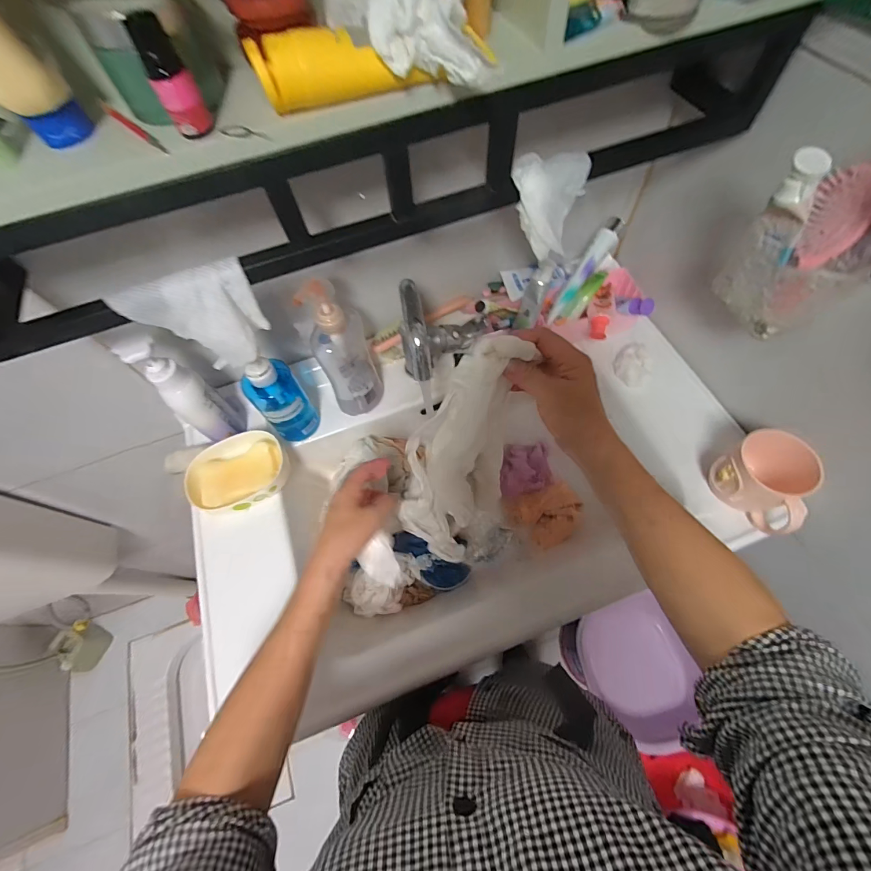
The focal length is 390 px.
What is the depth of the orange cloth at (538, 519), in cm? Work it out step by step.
Edges: (513, 528), (581, 503)
Physical size across the view ≈ 12.1 cm
Apparent size = √((581 - 513)² + (528 - 503)²) = 72 px
Distance = focal length · physical size / apparent size = 390 · 12.1 / 72 = 65.5 cm
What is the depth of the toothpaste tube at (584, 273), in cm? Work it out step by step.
Edges: (620, 218), (550, 325)
Physical size across the view ≈ 19.5 cm
Apparent size = √((620 - 550)² + (325 - 218)²) = 128 px
Distance = focal length · physical size / apparent size = 390 · 19.5 / 128 = 59.4 cm
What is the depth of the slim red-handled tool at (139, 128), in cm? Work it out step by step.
Edges: (101, 104), (168, 153)
Physical size across the view ≈ 6.1 cm
Apparent size = √((168 - 101)² + (153 - 104)²) = 83 px
Distance = focal length · physical size / apparent size = 390 · 6.1 / 83 = 28.7 cm
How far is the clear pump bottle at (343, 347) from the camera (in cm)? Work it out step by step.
Edges: (315, 278), (363, 414)
Physical size across the view ≈ 20.1 cm
Apparent size = √((363 - 315)² + (414 - 278)²) = 144 px
Distance = focal length · physical size / apparent size = 390 · 20.1 / 144 = 54.4 cm
